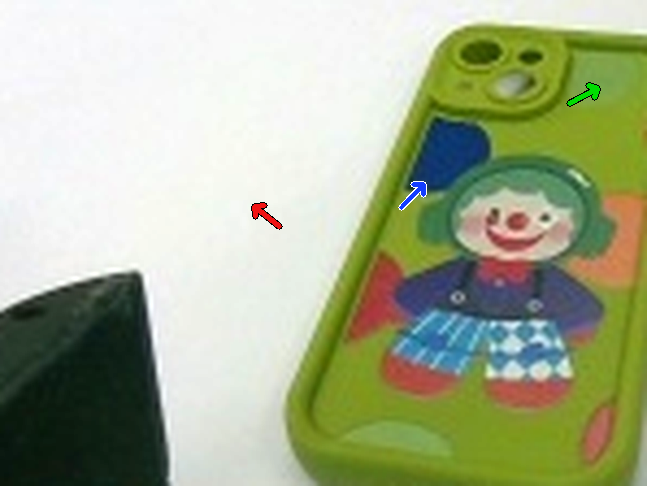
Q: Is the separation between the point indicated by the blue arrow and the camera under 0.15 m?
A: no
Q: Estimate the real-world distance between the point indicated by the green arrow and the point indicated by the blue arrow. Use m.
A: around 0.062 m
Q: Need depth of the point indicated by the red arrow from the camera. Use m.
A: around 0.276 m
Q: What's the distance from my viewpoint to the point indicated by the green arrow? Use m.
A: around 0.265 m
